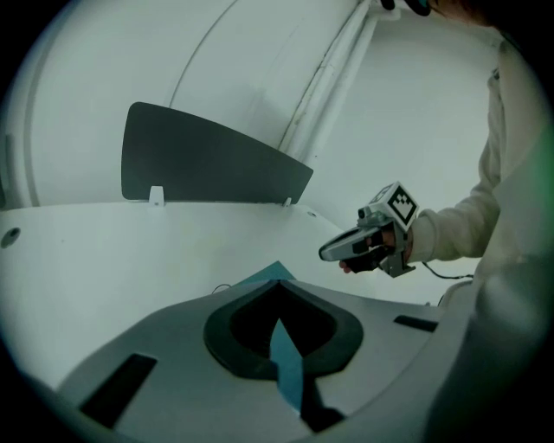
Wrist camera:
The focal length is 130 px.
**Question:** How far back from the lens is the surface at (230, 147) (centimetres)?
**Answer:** 35.7 cm

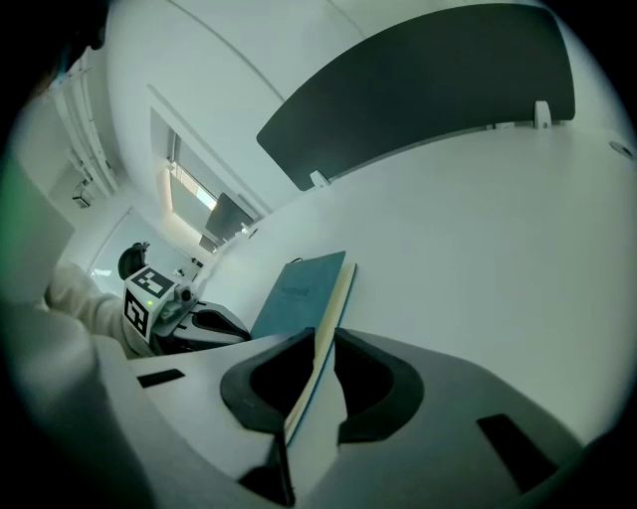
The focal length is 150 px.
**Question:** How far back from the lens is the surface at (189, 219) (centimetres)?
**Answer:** 177.1 cm

